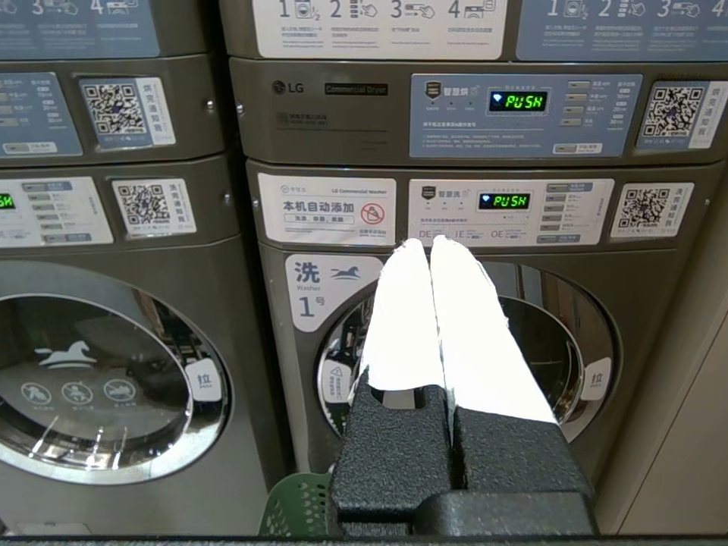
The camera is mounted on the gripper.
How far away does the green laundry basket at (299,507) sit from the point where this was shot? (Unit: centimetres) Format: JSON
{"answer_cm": 108.2}
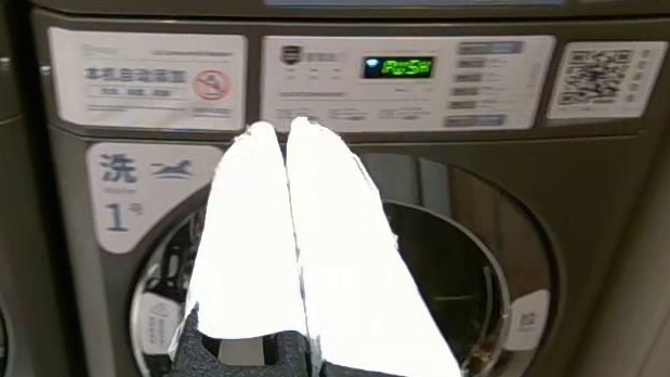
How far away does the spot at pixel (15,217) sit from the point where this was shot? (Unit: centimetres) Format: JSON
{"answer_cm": 78.1}
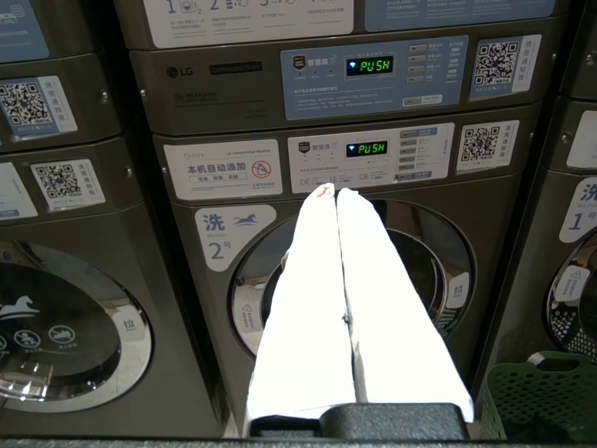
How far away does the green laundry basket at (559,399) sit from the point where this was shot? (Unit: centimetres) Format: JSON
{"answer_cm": 109.1}
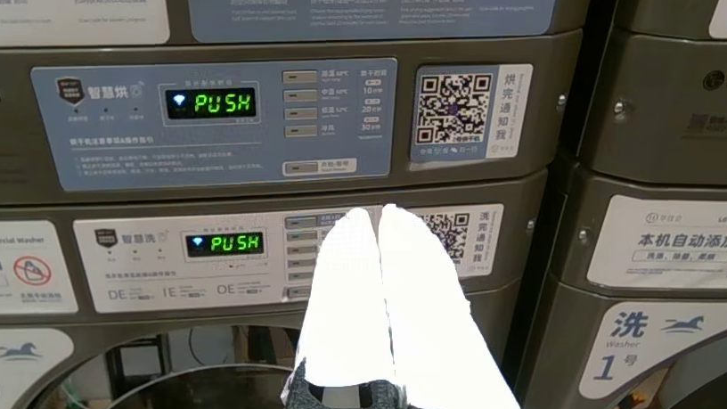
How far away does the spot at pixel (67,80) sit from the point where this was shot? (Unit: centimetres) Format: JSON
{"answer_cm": 43.3}
